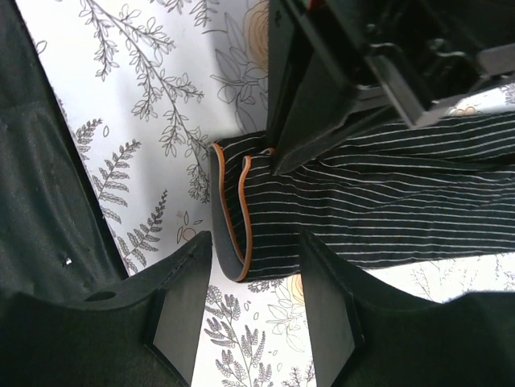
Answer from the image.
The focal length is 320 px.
For the fern-print table cover at (154, 78) to come late in a sideways sweep across the picture, which side should the sweep start on, right or left? Answer: right
Does the right side of the frame lie nearer to the fern-print table cover at (154, 78) than the left side does? Answer: no
